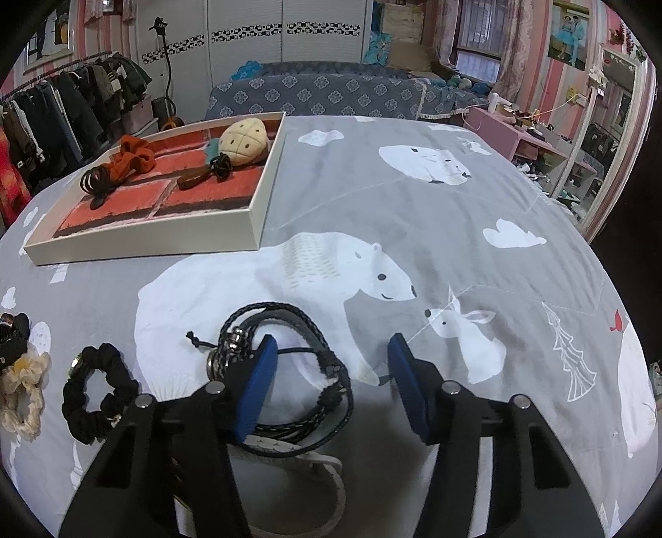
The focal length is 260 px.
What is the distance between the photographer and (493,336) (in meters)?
0.126

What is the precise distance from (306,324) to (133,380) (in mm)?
106

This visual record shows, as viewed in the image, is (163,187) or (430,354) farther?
(163,187)

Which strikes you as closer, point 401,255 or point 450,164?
point 401,255

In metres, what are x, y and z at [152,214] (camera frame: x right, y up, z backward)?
(-0.172, 0.055, -0.197)

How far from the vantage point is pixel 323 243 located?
0.548 ft

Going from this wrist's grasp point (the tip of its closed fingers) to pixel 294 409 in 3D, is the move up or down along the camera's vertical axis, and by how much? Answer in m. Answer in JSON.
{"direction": "down", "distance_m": 0.027}

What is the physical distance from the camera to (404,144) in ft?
0.968

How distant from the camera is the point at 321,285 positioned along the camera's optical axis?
14.5cm

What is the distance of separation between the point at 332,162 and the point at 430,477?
0.270 metres

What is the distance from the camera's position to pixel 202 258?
0.539 feet

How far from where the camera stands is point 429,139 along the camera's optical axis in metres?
0.320

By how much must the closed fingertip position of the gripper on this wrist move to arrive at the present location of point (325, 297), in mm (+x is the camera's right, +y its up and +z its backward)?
(-5, 22, -11)

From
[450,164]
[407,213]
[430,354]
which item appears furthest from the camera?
[450,164]

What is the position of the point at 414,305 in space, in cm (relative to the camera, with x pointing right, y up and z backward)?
(4.7, -1.9, -14.0)

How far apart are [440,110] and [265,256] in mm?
1765

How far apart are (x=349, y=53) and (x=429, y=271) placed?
11.709ft

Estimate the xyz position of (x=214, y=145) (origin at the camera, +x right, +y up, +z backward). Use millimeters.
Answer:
(-135, 145, -245)

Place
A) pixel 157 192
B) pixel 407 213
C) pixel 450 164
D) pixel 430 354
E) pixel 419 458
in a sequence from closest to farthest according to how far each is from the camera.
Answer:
pixel 419 458 < pixel 430 354 < pixel 407 213 < pixel 157 192 < pixel 450 164

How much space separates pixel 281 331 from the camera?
130mm

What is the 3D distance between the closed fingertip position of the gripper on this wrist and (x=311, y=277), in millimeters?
41

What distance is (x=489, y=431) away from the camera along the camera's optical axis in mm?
53

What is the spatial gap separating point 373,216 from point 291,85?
138.6 centimetres

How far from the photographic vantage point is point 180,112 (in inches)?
97.78

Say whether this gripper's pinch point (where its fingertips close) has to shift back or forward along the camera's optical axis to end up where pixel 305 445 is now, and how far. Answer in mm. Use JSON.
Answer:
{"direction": "back", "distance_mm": 37}

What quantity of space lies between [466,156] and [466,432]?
0.347 meters

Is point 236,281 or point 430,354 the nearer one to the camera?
point 430,354
